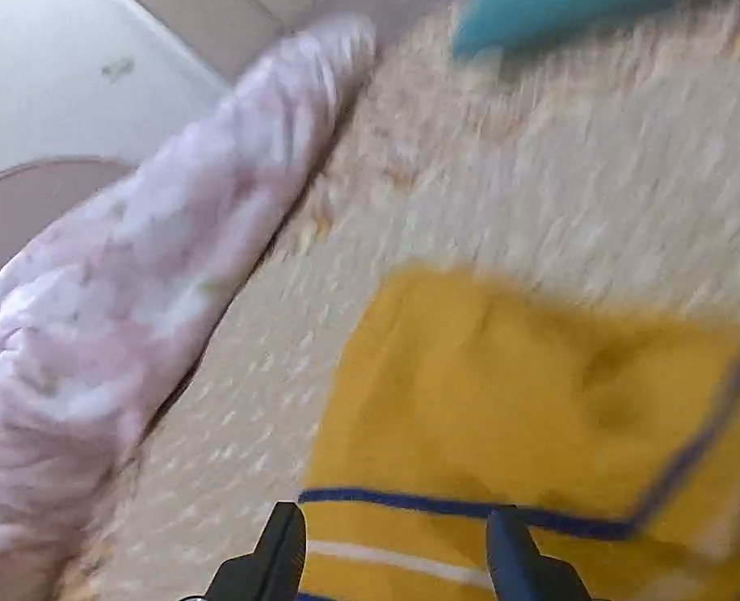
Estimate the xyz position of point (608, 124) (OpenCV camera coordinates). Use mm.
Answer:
(176, -140, 329)

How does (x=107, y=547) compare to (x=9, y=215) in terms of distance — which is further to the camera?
(x=9, y=215)

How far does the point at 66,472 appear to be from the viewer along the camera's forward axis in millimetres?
568

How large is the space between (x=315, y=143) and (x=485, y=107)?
0.386m

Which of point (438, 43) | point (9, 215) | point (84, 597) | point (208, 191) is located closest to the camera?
point (84, 597)

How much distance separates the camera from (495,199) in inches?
14.47

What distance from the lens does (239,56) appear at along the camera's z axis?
205.9 cm

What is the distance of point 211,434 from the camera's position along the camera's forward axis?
1.457ft

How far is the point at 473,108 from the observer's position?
0.541 metres

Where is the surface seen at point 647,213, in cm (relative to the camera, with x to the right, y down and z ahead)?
(15.6, -5.5, 24.8)

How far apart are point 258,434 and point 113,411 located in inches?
11.17

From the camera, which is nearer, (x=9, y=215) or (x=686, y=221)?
(x=686, y=221)

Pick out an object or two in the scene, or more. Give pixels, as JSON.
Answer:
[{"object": "garment", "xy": [483, 477]}]

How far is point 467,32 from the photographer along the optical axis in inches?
21.47

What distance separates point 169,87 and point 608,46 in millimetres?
1991

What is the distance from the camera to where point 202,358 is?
612 mm

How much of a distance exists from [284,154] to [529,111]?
439mm

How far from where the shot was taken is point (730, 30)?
1.023 feet
